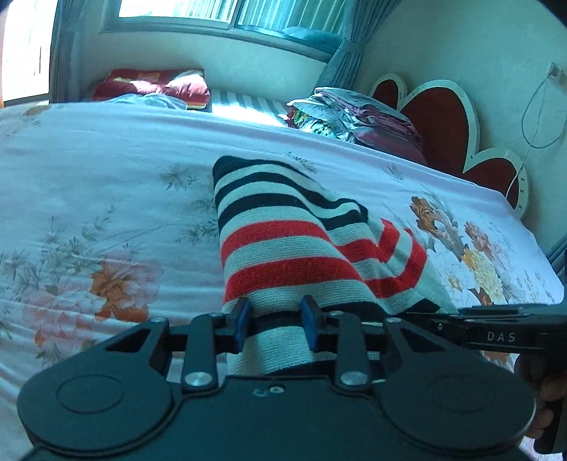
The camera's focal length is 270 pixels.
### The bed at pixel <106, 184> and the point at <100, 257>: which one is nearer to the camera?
the point at <100, 257>

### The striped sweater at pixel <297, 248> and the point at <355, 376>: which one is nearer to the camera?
the point at <355, 376>

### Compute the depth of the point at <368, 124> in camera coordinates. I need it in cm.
97.9 cm

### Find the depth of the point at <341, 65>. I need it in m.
1.523 m

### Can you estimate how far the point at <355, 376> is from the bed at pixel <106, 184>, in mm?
296 mm

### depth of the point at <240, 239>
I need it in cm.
19.1 cm

